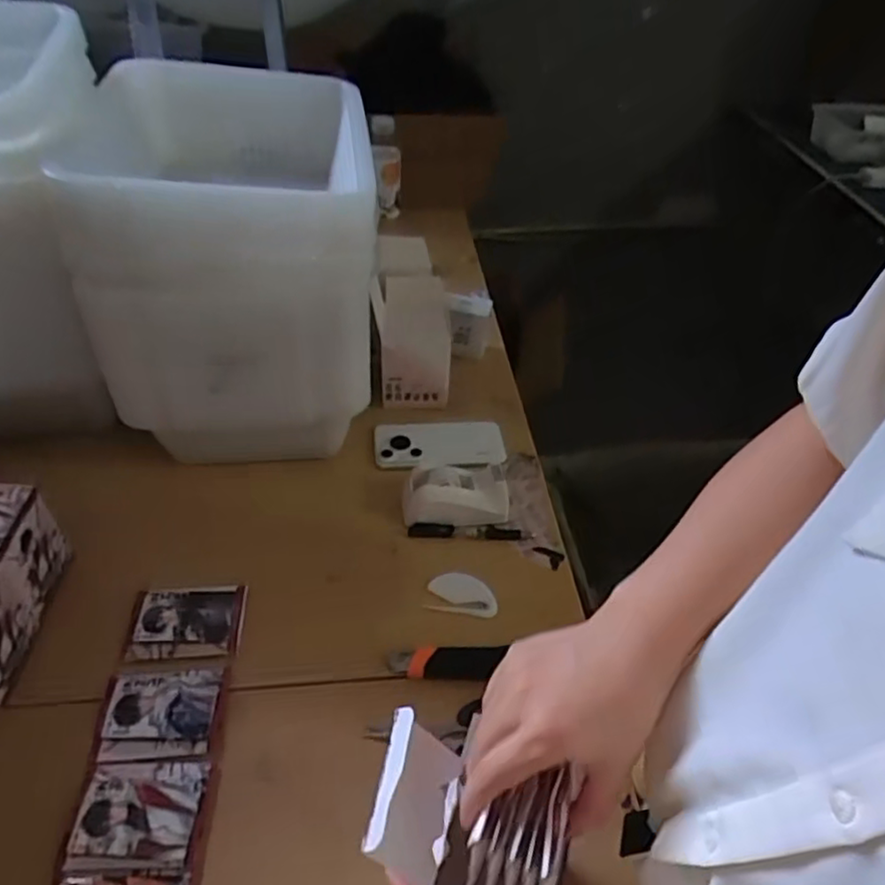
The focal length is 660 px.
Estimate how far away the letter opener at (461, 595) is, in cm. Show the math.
Edge pixels: (426, 588), (497, 600)
Actual span across the view: about 7.3 cm
Apparent span = sqrt((497 - 426)^2 + (600 - 588)^2) = 72 px
Depth = focal length * actual span / apparent span = 660 * 7.3 / 72 = 66.9 cm
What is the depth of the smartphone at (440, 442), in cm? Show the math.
Edge pixels: (373, 448), (504, 443)
Actual span across the view: about 16.1 cm
Apparent span = sqrt((504 - 373)^2 + (448 - 443)^2) = 131 px
Depth = focal length * actual span / apparent span = 660 * 16.1 / 131 = 81.1 cm
